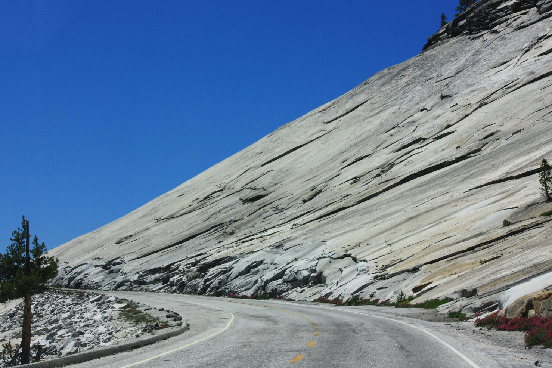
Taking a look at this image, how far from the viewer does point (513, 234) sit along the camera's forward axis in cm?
2306

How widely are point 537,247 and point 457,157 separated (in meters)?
19.8

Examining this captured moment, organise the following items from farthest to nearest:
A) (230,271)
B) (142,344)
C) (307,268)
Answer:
(230,271)
(307,268)
(142,344)

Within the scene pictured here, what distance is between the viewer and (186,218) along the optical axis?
2425 inches

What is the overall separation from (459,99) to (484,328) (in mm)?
40659

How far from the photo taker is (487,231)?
25.2 metres

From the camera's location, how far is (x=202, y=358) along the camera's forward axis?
9.60 metres

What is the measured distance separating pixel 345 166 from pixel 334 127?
47.4 feet

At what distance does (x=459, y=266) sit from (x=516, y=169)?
38.8ft

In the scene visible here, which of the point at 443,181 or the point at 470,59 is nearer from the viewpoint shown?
the point at 443,181

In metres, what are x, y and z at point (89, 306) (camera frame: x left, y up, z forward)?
(15.03, -9.87, 34.55)

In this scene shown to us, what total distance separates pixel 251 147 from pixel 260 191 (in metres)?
22.5

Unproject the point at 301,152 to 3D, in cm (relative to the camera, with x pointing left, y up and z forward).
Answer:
(-368, 452, 6217)

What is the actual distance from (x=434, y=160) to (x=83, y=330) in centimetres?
3228

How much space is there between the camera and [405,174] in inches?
1605

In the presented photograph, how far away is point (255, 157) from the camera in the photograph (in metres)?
69.8

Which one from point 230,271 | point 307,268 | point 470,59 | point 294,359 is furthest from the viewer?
point 470,59

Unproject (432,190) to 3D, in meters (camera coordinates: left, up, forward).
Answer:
(-12.73, -0.52, 35.40)

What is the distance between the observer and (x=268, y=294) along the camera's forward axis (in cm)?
3527

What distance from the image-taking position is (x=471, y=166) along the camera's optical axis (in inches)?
1400

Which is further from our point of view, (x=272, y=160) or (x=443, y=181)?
(x=272, y=160)

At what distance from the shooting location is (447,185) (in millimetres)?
34885

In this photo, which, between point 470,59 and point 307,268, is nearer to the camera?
point 307,268
